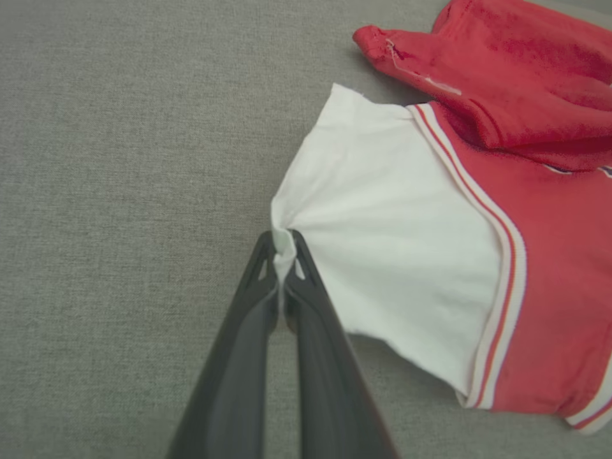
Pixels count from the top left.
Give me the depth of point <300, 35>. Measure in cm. It's about 22.1 centimetres away.
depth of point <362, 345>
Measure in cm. Close to 16.0 centimetres.
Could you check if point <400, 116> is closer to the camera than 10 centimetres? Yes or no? no
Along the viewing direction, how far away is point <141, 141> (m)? The depth is 0.164 metres.
